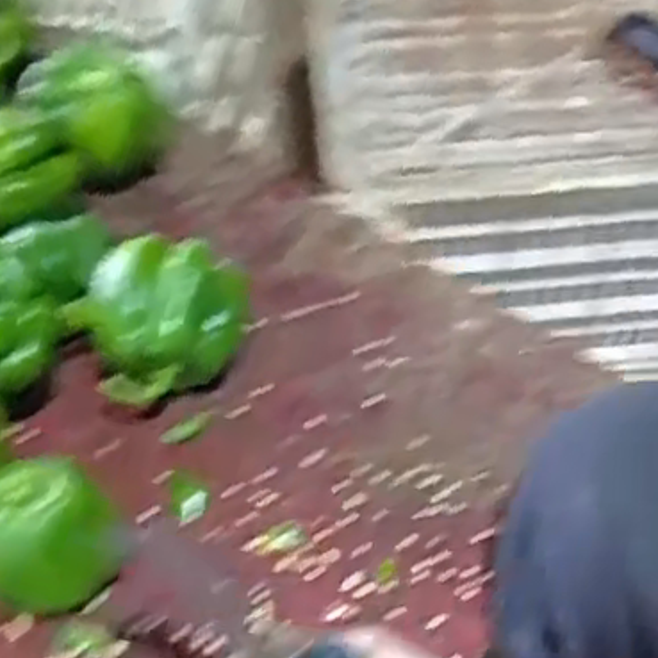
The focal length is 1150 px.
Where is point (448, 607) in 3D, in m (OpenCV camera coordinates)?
(0.063, 0.149, 0.602)

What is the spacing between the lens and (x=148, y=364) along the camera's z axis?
0.649m

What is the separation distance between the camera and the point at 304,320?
0.708 meters

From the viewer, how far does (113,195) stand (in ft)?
2.419

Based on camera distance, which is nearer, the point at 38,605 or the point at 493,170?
the point at 38,605

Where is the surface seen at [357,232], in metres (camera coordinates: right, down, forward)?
(0.020, -0.063, 0.777)

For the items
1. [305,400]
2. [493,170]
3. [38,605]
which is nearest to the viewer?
[38,605]

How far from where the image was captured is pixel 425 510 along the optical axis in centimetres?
63.4

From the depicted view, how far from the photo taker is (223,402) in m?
0.669

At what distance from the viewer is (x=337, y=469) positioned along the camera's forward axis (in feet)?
2.122

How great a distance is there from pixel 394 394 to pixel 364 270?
9.3 centimetres

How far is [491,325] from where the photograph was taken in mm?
697

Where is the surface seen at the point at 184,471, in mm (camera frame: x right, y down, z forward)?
(-80, 80, 646)

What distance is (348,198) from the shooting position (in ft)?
2.715

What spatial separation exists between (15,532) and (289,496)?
0.150m

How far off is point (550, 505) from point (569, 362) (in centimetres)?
17.3

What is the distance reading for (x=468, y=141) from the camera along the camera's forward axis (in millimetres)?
859

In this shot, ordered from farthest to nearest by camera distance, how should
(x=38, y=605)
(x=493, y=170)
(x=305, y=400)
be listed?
1. (x=493, y=170)
2. (x=305, y=400)
3. (x=38, y=605)

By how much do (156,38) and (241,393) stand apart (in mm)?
321

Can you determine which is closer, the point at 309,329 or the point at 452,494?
the point at 452,494

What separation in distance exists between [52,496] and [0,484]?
3.0 cm
